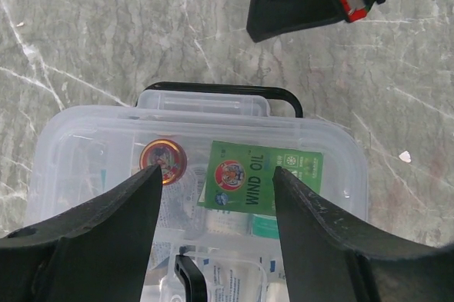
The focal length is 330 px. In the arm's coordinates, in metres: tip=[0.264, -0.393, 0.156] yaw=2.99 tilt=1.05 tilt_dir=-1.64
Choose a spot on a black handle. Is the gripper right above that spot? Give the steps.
Black handle: at (285, 94)
Spot straight below the gripper: (222, 176)
Offset right in the picture: about 0.033 m
Offset up in the picture: about 0.074 m
Picture right, in the arm's axes = (cos(yaw), sin(yaw)) = (cos(2.99), sin(2.99)) = (-0.989, 0.151)
Picture up, in the arm's axes = (-sin(yaw), cos(yaw)) = (-0.151, -0.989)
Move = offset right * picture right + offset up * picture up = 0.033 * (-0.989, 0.151) + 0.074 * (-0.151, -0.989) = (-0.044, -0.068) m
Target = tip + move = (0.264, -0.393) + (-0.044, -0.068) = (0.220, -0.461) m
Distance to move = sqrt((-0.044)^2 + (-0.068)^2) = 0.081 m
Lined up (within 0.02 m)? 0.081 >= 0.02, so no
